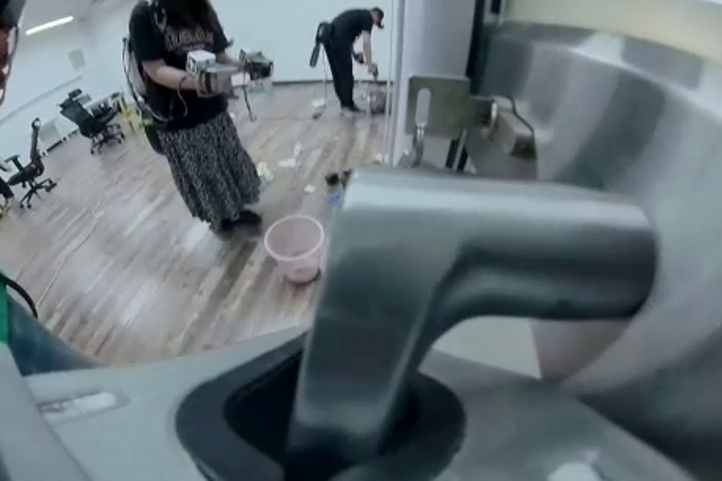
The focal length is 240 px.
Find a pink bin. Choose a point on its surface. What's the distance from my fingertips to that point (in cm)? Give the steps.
Where the fingertips would meet: at (315, 318), depth ≈ 10.7 cm
Pink bin: at (294, 247), depth ≈ 130.7 cm
Ahead = object depth - fingertip depth = 130.7 - 10.7 = 120.0 cm
Right of the fingertips ≈ -18.7 cm
Down from the fingertips ≈ 17.4 cm
Total distance = √(ahead² + right² + down²) = √(120.0² + (-18.7)² + 17.4²) = 122.7 cm
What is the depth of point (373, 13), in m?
2.104
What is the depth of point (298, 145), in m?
2.321
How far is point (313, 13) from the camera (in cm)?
322.8
